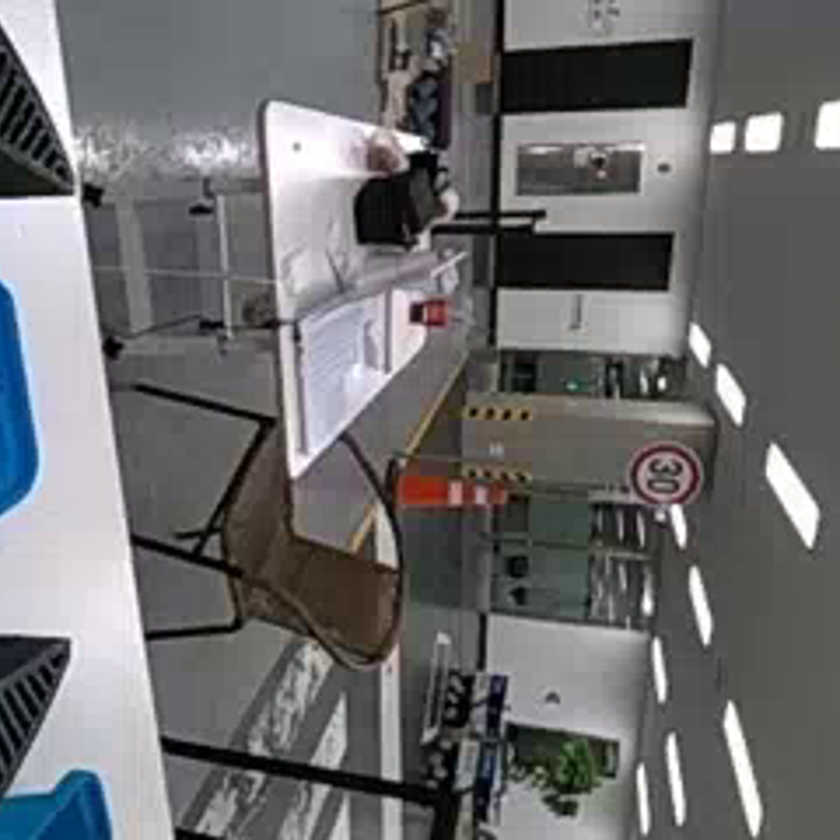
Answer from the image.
Operator: The round red-rimmed sign gets reached by a sideways scan starting at the image centre if the scan goes which way, left or right?
Robot: right
Operator: Sharing only one half of the picture, right or left, which half would mostly leave out the round red-rimmed sign?
Robot: left
